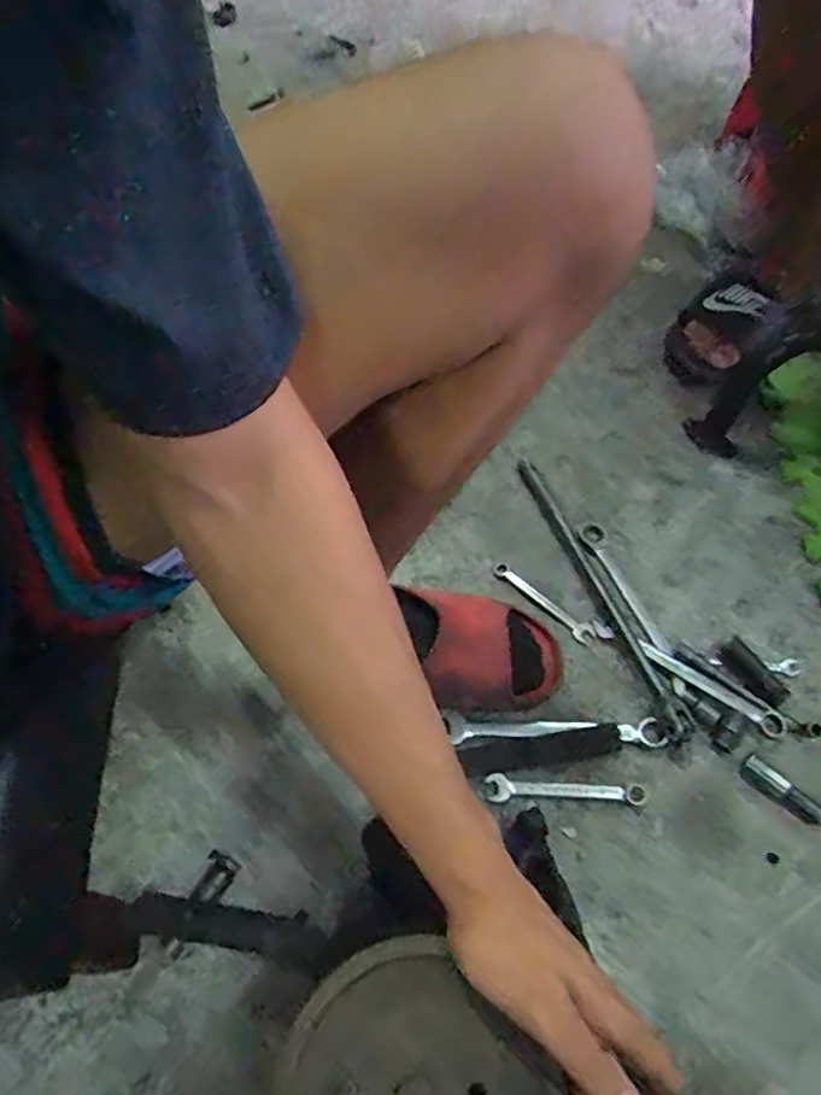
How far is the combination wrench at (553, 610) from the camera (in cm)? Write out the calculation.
Edges: (492, 571), (601, 641)
Physical span across the view ≈ 13.9 cm
Apparent span = √((601 - 492)² + (641 - 571)²) = 130 px
Focal length ≈ 680 px
Depth = focal length · physical span / apparent span = 680 · 13.9 / 130 = 72.7 cm
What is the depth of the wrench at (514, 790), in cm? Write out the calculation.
Edges: (482, 789), (646, 792)
Physical span across the view ≈ 15.1 cm
Apparent span = √((646 - 482)² + (792 - 789)²) = 164 px
Depth = focal length · physical span / apparent span = 680 · 15.1 / 164 = 62.6 cm
